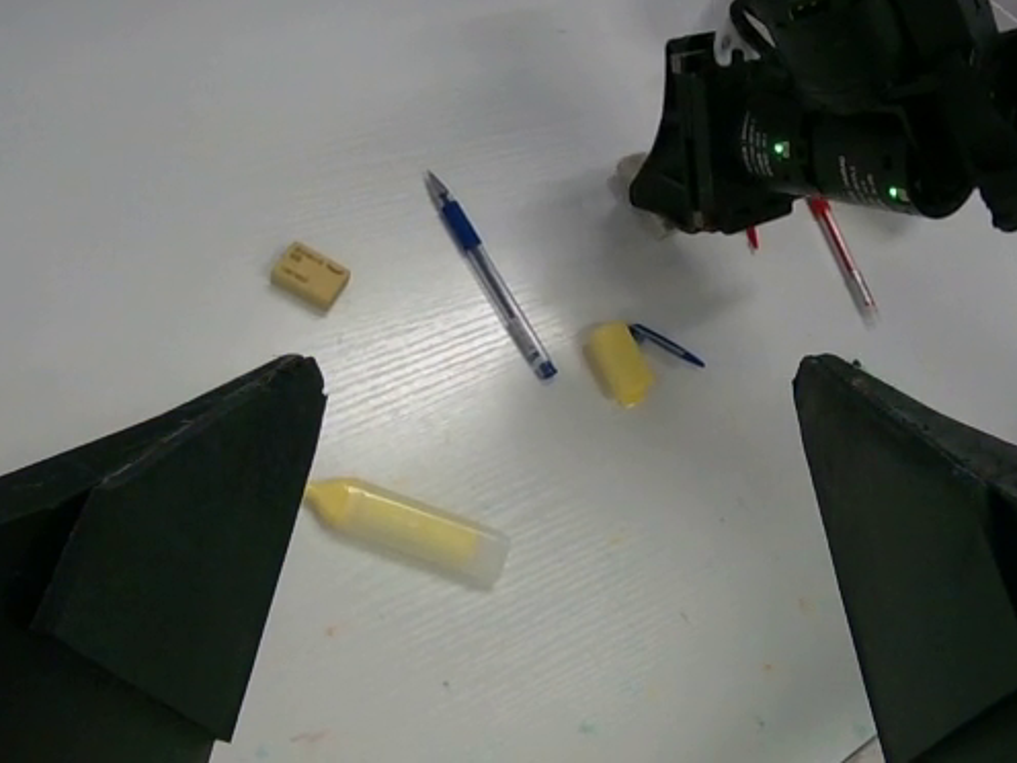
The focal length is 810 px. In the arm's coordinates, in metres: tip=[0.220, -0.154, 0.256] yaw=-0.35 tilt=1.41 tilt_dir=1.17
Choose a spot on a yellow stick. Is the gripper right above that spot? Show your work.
Yellow stick: at (409, 524)
Spot straight below the gripper: (404, 582)
Offset right in the image ≈ -0.001 m
Offset up in the image ≈ 0.023 m
Image right, in the arm's axes = (cos(yaw), sin(yaw)) = (cos(-0.35), sin(-0.35)) = (0.939, -0.343)
Image up, in the arm's axes = (-sin(yaw), cos(yaw)) = (0.343, 0.939)
Move = offset right × image right + offset up × image up = -0.001 × (0.939, -0.343) + 0.023 × (0.343, 0.939) = (0.007, 0.022) m
Goal = tip + move = (0.220, -0.154) + (0.007, 0.022) = (0.227, -0.132) m
Length of the move = √(0.007² + 0.022²) = 0.023 m
Lined up (within 0.02 m)? 0.023 ≥ 0.02, so no
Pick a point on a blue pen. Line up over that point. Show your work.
Blue pen: at (489, 275)
Spot straight below the gripper: (404, 582)
Offset right in the image ≈ 0.028 m
Offset up in the image ≈ 0.158 m
Image right, in the arm's axes = (cos(yaw), sin(yaw)) = (cos(-0.35), sin(-0.35)) = (0.939, -0.343)
Image up, in the arm's axes = (-sin(yaw), cos(yaw)) = (0.343, 0.939)
Move = offset right × image right + offset up × image up = 0.028 × (0.939, -0.343) + 0.158 × (0.343, 0.939) = (0.080, 0.139) m
Goal = tip + move = (0.220, -0.154) + (0.080, 0.139) = (0.300, -0.015) m
Length of the move = √(0.080² + 0.139²) = 0.160 m
Lined up before moving (within 0.02 m)? 0.160 ≥ 0.02, so no
